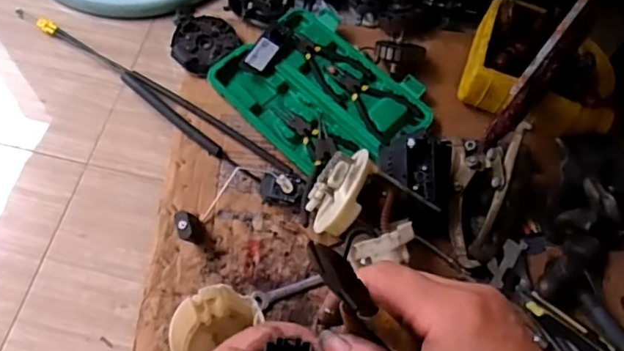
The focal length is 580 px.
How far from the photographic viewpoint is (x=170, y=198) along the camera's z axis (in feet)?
2.690

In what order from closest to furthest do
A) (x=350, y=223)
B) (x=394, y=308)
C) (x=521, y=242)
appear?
(x=394, y=308)
(x=350, y=223)
(x=521, y=242)

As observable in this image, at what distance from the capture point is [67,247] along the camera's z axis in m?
0.796

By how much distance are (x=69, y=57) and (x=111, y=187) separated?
0.839ft

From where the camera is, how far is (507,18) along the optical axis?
2.893ft

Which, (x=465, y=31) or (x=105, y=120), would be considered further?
(x=465, y=31)

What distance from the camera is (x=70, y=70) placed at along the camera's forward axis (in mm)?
927

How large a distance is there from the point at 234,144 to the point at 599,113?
54.1cm

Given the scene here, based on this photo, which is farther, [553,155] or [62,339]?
[553,155]

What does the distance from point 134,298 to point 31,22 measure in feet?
1.699

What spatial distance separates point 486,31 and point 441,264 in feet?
1.194

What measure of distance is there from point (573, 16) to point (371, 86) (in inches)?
12.36

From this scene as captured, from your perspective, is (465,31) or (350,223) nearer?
(350,223)

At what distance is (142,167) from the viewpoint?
0.859 m

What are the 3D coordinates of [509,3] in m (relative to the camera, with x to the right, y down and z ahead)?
(0.305, -0.266, 0.874)

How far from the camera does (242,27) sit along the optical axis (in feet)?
3.150

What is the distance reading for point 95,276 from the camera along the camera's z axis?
0.784 meters

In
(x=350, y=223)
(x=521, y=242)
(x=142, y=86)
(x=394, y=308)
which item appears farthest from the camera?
(x=142, y=86)

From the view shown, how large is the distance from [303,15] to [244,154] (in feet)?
0.905

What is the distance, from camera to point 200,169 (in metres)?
0.843

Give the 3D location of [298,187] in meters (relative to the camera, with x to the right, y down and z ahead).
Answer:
(-0.019, 0.016, 0.809)

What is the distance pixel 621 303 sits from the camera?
2.595 ft

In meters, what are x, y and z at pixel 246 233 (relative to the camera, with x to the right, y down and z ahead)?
(-0.089, 0.079, 0.808)
